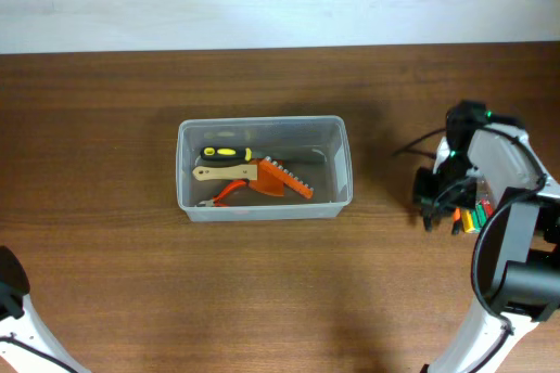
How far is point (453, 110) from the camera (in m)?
0.818
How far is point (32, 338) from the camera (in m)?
0.584
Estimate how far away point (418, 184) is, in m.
0.853
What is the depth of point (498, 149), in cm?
62.5
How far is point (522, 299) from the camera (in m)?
0.529
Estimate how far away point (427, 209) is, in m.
0.861
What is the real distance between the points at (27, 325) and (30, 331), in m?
0.010
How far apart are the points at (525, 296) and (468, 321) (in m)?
0.104
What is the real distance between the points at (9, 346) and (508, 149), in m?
0.646
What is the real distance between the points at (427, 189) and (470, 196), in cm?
7.5
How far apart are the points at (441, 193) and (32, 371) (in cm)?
66.2
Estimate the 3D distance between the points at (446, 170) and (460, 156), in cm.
3.8
